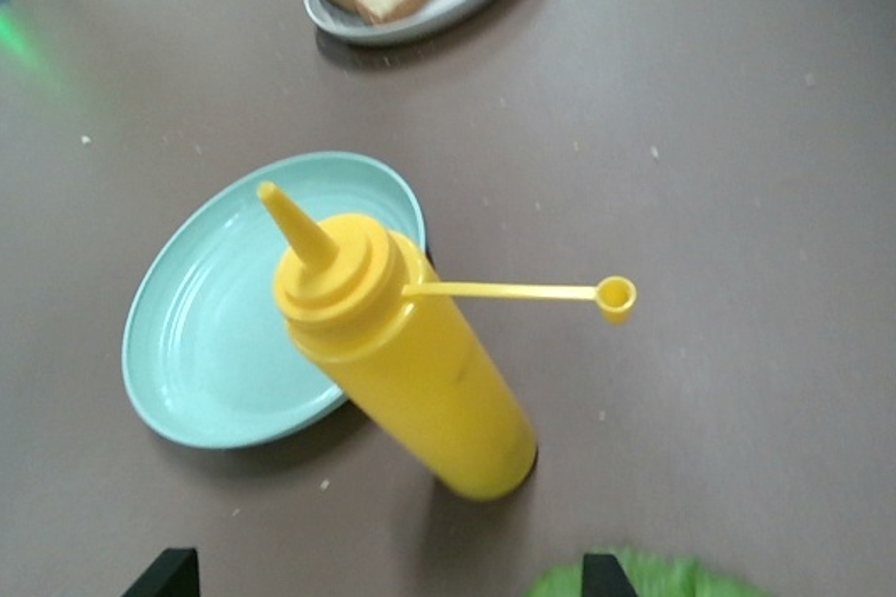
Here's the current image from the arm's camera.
Input: Does the hand have to go higher or lower in its camera image to point at the yellow squeeze bottle?
Output: up
Input: In the direction the fingers point, how far is the mint-green plate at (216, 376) ahead of the jaws? Answer in mm.
Output: 219 millimeters
Input: Tell me whether the mint-green plate is above or below the gripper axis in the wrist view, and how far. Answer in mm.
Output: 7 millimeters up
Input: How much more must the gripper move forward for its fingers to be level with the yellow squeeze bottle? Answer in mm.
Output: 35 millimeters
Input: My fingers vs the mint-green plate: how far apart, left to right? Answer in mm.
Output: 117 millimeters left
